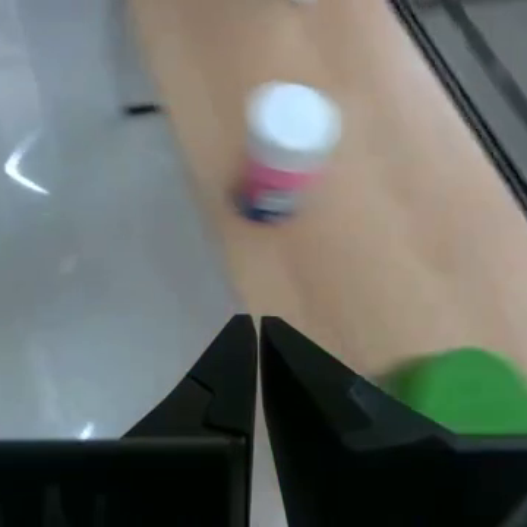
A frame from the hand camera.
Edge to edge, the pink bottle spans 3.7 cm.
